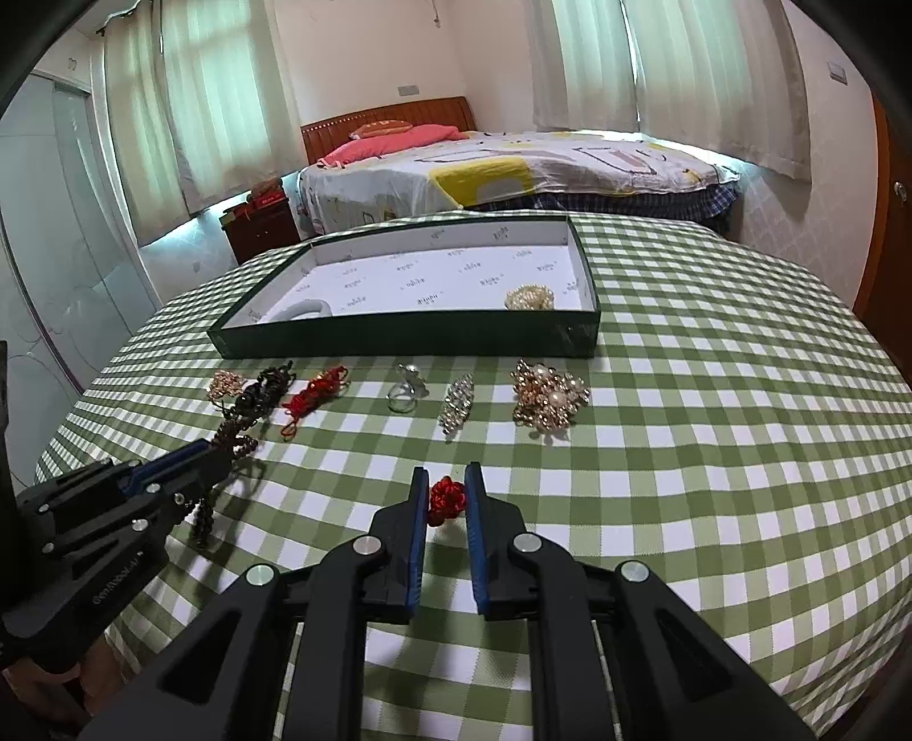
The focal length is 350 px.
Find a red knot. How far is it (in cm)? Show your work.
Position in the image: (448, 497)
Edge pixels: (446, 475), (446, 520)
Size in pixels = 520 − 475 = 45 px
Actual size ≈ 1.7 cm
Depth = focal length × actual size / size in pixels = 350 × 1.7 / 45 = 13.2 cm
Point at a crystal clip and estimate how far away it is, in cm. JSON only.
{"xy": [456, 408], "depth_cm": 19.5}
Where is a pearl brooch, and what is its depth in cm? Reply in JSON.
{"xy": [549, 400], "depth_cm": 17.4}
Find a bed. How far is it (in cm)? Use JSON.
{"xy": [513, 166], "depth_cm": 58.1}
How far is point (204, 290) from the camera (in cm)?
52.8
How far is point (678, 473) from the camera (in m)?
0.140
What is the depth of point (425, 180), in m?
0.552
